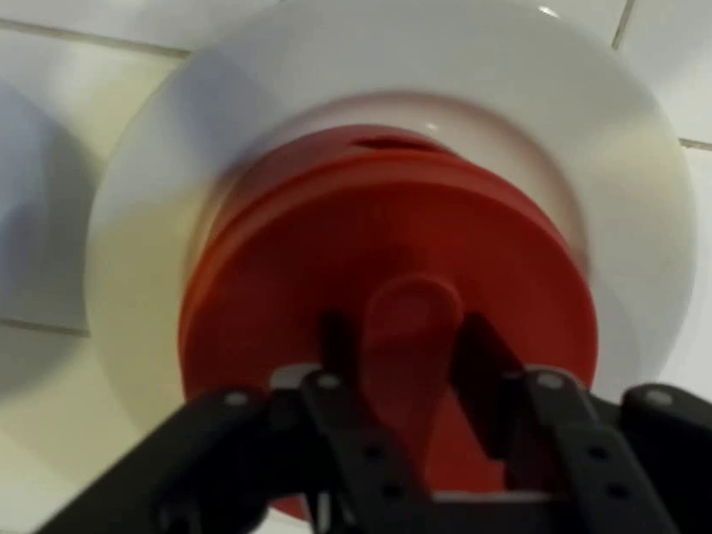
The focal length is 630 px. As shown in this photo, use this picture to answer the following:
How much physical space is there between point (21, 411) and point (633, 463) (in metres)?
0.24

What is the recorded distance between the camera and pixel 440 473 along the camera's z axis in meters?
0.18

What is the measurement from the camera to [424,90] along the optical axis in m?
0.20

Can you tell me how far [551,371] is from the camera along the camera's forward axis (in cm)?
13.4

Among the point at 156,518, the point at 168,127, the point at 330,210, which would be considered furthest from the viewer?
the point at 168,127

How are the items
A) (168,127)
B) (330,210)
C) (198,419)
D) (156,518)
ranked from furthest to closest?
(168,127)
(330,210)
(198,419)
(156,518)

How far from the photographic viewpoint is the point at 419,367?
0.535 ft

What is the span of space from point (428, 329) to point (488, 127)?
87 millimetres

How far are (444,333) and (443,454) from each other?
37 millimetres

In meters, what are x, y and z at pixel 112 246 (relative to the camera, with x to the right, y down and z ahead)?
(-0.084, -0.007, 0.212)

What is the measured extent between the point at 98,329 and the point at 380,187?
0.421 feet

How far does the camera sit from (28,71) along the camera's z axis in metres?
0.20

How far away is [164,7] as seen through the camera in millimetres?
201

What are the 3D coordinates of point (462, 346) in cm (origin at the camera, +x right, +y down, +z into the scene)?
(2.6, 2.0, 16.1)

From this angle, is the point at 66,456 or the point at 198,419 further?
the point at 66,456

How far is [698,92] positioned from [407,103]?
0.10 m

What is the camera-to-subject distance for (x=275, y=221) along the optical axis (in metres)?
0.15

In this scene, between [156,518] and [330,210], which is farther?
[330,210]

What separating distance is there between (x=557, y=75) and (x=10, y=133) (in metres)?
0.18

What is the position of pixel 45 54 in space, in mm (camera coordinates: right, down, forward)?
(-103, -71, 203)

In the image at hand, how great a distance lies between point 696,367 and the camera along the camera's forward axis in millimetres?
274

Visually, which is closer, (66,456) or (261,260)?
(261,260)

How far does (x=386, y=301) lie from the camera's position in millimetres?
155
